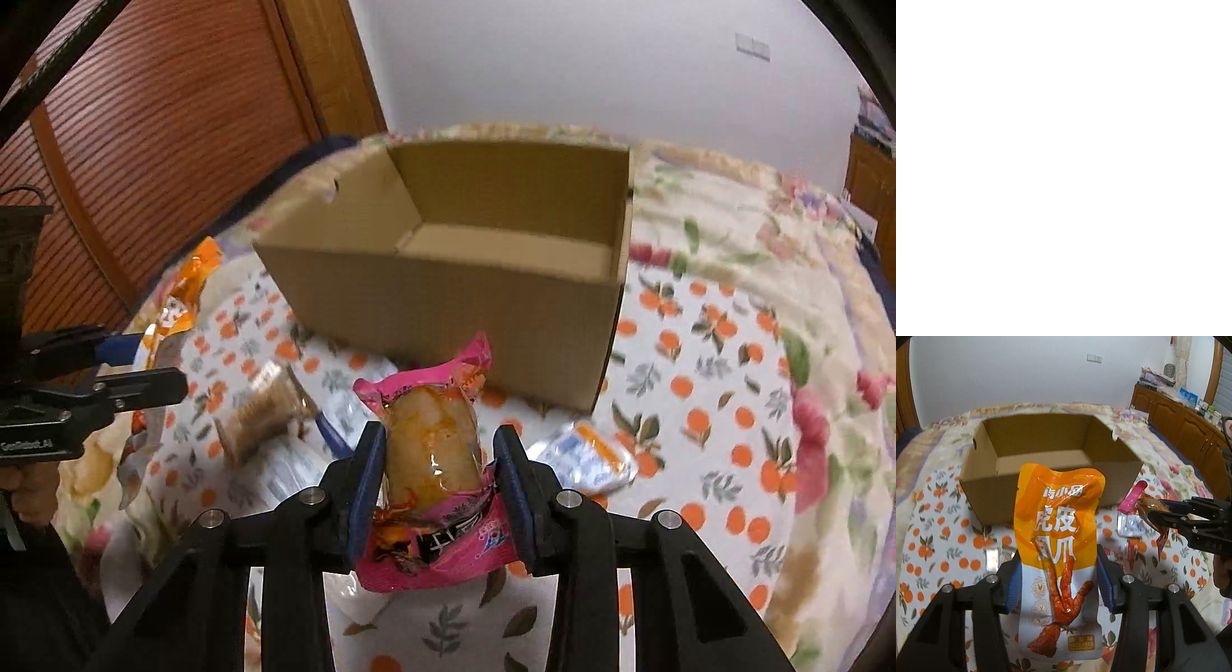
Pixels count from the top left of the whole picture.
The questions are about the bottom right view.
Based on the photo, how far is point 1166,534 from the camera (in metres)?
0.180

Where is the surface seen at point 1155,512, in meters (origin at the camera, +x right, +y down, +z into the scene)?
(0.114, 0.010, 0.175)

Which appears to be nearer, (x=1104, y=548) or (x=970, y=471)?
(x=970, y=471)

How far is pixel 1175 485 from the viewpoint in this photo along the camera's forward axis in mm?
478

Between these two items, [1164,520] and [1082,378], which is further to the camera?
[1082,378]

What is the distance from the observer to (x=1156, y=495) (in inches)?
15.60

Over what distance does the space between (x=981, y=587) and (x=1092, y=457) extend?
0.431 metres

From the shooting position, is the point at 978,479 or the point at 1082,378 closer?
the point at 978,479

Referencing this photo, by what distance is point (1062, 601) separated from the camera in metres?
0.093

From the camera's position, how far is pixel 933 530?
25.1 cm

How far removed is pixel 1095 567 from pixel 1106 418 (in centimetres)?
93.1

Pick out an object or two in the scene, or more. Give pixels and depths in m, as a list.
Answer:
- open cardboard box [998, 497]: 0.229 m
- pink packet [1134, 498]: 0.209 m
- wooden cabinet [1187, 426]: 0.973 m

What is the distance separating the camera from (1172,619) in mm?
43

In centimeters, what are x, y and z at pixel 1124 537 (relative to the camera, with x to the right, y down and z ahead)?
(12.4, 6.7, 30.3)

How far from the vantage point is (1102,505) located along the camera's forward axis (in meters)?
0.339

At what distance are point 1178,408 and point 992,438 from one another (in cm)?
158.2

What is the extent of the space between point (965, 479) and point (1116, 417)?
3.139 feet

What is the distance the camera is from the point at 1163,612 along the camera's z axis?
0.175 ft
